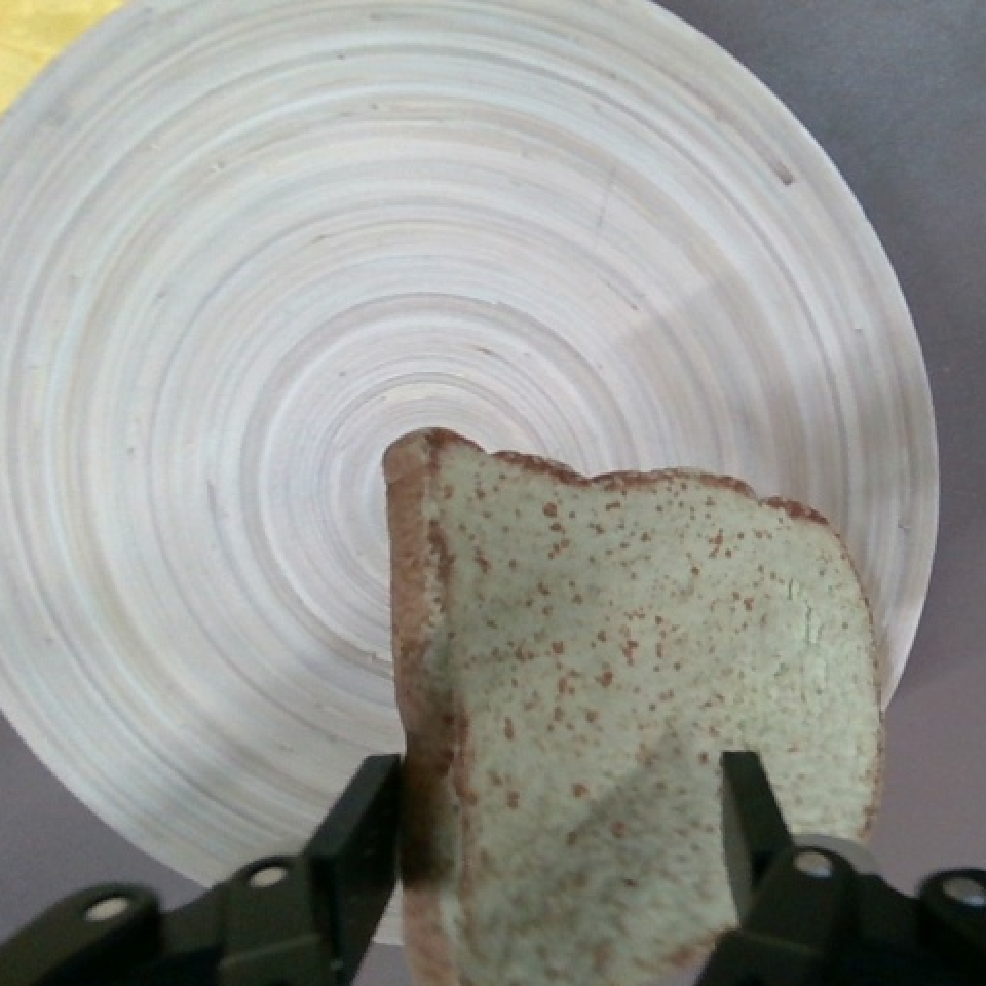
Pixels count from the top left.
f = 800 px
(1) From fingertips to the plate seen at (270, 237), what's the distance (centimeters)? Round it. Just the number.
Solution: 17
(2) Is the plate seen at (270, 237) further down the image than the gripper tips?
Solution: no
